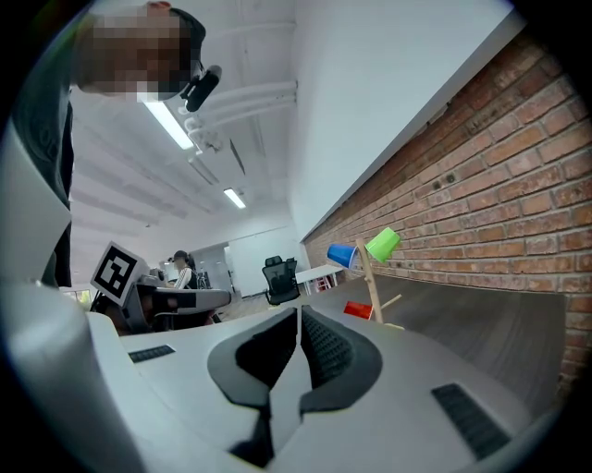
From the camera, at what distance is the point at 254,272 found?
177.07 inches

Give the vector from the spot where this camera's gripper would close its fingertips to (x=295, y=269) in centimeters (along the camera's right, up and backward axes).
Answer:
(-12.8, -96.3, -443.6)

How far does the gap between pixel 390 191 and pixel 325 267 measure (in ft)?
5.729

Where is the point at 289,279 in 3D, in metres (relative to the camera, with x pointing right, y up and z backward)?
(-0.192, -0.818, -2.725)

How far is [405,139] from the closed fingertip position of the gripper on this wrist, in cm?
74.7

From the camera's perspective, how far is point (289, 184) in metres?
3.381

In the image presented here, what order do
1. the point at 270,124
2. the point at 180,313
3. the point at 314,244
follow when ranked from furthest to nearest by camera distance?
the point at 314,244 > the point at 270,124 > the point at 180,313

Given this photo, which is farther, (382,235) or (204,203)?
(204,203)

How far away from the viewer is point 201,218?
14.706ft

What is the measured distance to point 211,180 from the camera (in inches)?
94.23

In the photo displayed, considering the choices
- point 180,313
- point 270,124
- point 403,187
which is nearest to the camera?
point 180,313

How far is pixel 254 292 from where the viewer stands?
4444mm

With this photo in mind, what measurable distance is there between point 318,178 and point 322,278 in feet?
4.038

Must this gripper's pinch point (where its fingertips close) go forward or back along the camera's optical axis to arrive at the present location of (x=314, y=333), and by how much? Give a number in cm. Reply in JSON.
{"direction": "back", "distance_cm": 2.1}

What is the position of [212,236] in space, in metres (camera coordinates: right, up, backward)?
(-3.079, 0.088, -4.475)

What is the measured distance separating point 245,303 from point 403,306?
456.1 cm

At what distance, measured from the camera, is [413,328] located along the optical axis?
0.335 metres

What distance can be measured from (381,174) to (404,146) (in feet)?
0.758

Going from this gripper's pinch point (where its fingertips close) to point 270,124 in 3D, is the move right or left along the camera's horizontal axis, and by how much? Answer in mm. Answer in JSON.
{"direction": "left", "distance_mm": 462}

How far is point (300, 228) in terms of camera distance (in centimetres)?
377.2

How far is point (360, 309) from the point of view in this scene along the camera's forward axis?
0.369 m

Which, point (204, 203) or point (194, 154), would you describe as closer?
point (194, 154)

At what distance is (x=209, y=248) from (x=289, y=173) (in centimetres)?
378.7

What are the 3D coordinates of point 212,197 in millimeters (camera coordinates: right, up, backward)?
(-2709, 1284, -3846)

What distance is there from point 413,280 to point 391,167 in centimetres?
65.5

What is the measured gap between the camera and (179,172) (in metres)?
2.360

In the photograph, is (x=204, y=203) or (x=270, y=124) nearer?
(x=270, y=124)
